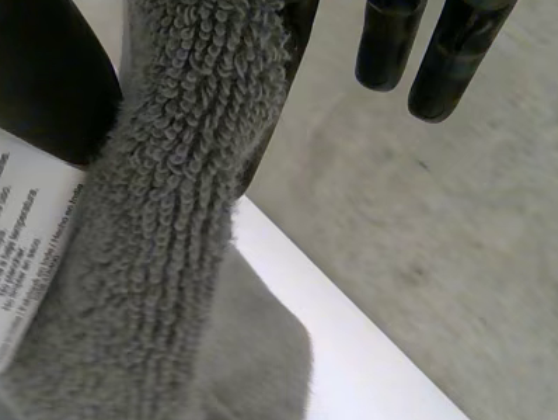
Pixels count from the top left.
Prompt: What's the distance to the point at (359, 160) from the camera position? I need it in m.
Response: Around 0.664 m.

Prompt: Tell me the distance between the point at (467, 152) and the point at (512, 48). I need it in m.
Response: Somewhere around 0.111 m.

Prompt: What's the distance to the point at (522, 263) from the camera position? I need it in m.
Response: The camera is 0.586 m from the point at (522, 263).

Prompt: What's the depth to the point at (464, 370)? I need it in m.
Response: The depth is 0.601 m.

